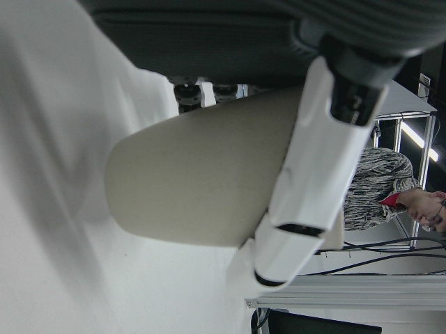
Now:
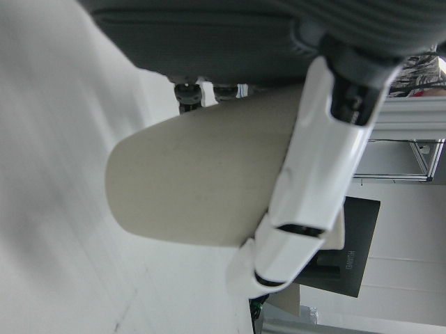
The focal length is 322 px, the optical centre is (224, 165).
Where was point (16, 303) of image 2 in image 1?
out of view
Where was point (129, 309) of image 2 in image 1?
out of view
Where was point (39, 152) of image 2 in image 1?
out of view
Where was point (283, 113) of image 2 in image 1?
moved
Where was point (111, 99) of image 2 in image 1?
out of view
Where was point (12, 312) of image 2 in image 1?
out of view
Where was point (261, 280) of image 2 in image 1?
on the gripper
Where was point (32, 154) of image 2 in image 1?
out of view
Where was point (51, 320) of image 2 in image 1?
out of view
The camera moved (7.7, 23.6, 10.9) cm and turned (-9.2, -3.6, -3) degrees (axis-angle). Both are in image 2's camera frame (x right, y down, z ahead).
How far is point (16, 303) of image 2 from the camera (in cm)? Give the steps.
Match in image 1: out of view, so can't triangulate
Depth ≈ 18.2 cm
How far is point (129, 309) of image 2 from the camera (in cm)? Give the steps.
Match in image 1: out of view, so can't triangulate
Depth ≈ 29.9 cm
